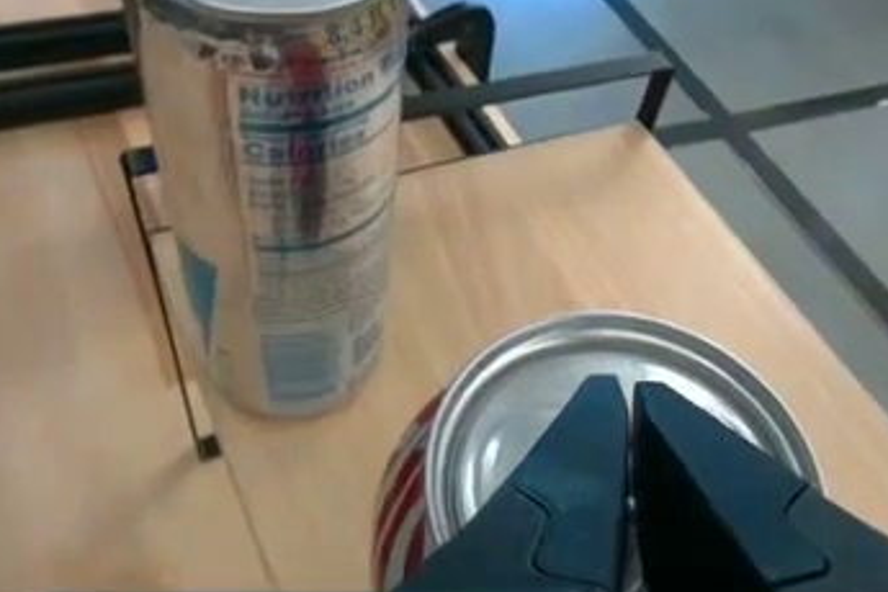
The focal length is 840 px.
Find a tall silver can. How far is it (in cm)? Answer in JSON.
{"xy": [263, 150], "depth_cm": 16.2}
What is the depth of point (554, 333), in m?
0.129
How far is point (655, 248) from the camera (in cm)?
31.1
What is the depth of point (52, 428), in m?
0.374
